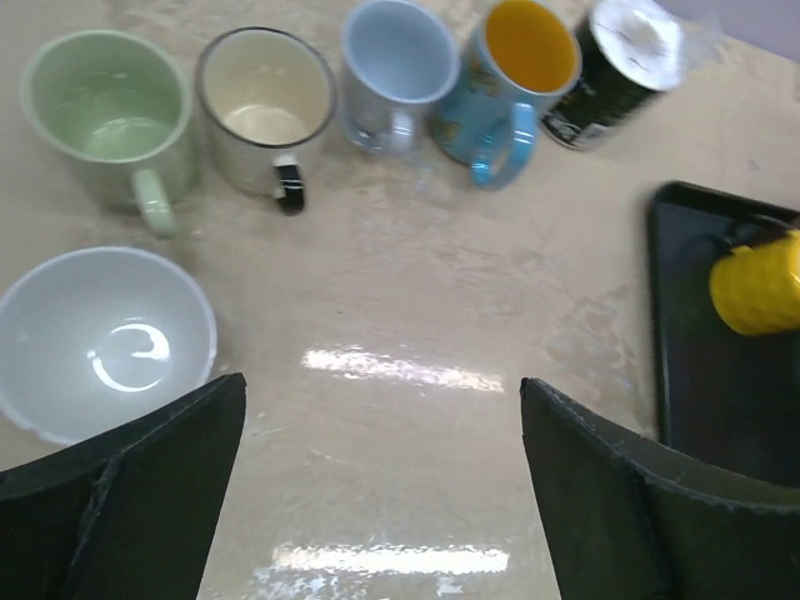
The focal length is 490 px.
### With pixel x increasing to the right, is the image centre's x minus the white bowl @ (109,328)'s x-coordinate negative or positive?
positive

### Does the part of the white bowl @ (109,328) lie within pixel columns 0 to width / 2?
yes

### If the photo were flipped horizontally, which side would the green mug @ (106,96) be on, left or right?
right

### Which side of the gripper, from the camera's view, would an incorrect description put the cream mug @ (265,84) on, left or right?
right

